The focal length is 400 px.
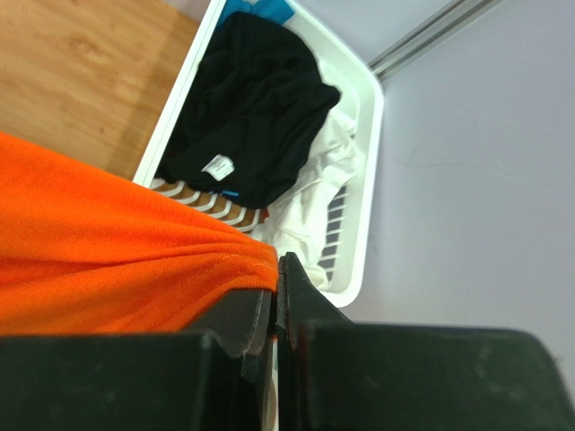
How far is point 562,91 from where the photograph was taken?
1.367 feet

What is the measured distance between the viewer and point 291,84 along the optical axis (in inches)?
18.41

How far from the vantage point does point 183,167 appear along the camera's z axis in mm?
429

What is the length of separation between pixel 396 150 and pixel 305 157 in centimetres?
15.8

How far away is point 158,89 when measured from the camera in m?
0.587

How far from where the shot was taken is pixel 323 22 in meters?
0.631

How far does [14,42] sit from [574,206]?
0.648 m

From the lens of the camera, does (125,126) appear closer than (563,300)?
No

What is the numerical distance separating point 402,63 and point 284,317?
0.654 meters

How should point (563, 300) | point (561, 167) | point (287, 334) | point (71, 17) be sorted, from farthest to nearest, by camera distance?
point (71, 17) → point (561, 167) → point (563, 300) → point (287, 334)

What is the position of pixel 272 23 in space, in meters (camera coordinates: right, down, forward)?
(-0.020, -0.265, 0.547)

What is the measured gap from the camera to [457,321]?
0.426 meters

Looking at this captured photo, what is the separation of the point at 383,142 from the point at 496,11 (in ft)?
0.733

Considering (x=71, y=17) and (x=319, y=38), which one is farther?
(x=319, y=38)

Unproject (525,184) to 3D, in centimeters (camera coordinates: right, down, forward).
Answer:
(24.2, -3.2, 41.4)

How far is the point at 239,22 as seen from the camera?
0.514 m

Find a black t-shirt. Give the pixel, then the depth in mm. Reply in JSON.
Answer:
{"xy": [251, 106], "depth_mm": 481}

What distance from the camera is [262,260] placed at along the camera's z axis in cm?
12.9
